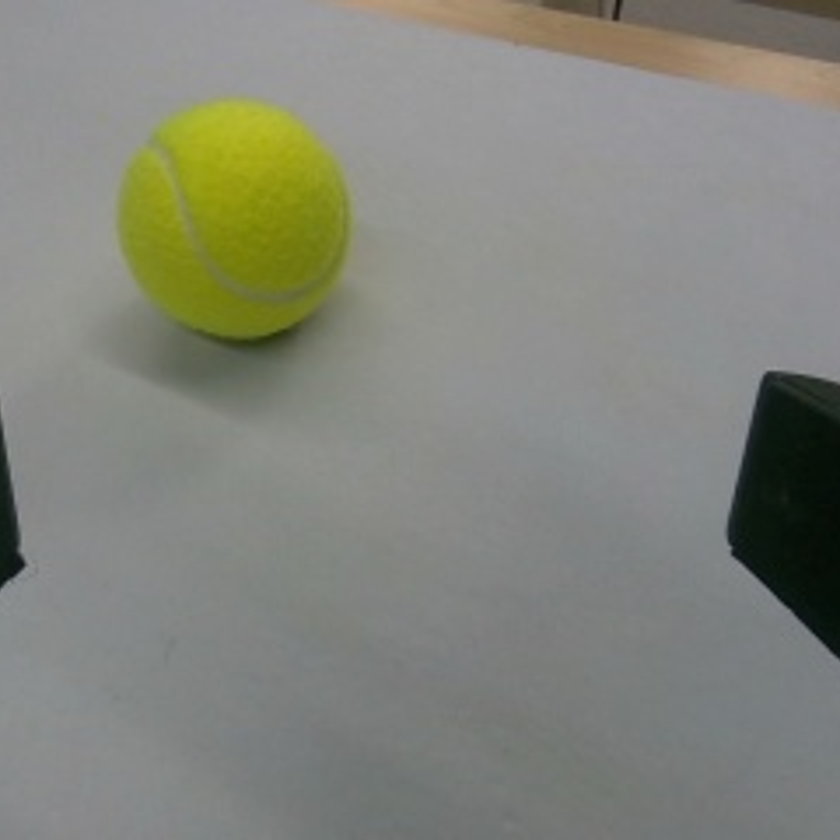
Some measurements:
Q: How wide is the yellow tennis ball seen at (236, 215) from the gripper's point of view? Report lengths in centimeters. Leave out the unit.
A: 6.3
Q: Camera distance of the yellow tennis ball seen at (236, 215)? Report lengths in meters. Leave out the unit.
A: 0.192
